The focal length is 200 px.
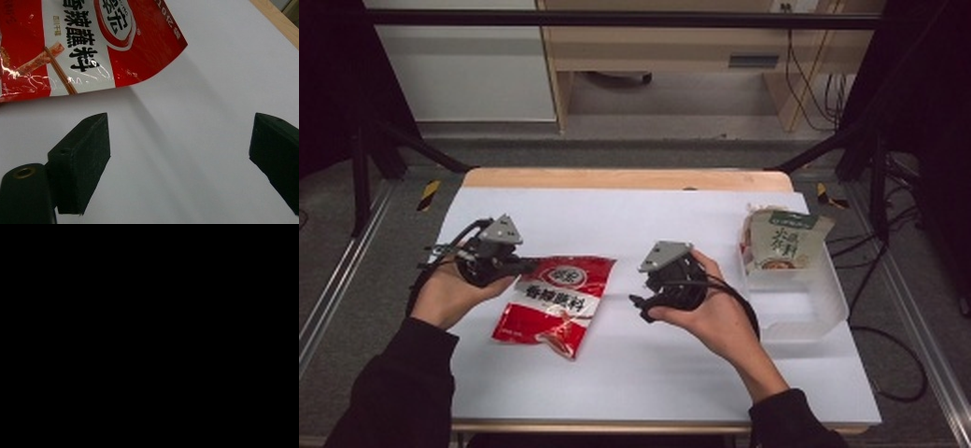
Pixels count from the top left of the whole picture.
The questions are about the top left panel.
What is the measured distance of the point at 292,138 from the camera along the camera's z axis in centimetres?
7.1

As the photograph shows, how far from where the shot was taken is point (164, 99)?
22.8cm

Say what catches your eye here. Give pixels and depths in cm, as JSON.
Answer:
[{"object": "packet", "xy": [81, 42], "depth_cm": 21.3}]

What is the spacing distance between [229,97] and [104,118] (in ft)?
0.630

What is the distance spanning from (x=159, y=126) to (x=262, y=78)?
0.168 m

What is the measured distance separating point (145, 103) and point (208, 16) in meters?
0.190

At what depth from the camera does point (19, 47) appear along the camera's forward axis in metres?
0.203

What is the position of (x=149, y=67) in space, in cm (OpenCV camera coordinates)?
(0.0, -4.2, 19.5)

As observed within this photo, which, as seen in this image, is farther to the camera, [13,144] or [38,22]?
[38,22]

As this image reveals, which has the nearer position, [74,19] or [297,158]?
[297,158]

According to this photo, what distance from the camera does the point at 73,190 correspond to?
71 millimetres

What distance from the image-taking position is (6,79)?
0.620 feet

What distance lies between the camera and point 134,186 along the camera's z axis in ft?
0.598

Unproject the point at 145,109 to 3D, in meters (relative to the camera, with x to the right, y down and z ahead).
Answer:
(-0.003, -0.002, 0.218)

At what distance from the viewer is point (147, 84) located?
23.3 centimetres

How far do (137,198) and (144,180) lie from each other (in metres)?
0.016

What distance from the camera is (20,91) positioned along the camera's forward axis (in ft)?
0.616

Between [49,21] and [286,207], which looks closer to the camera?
[286,207]
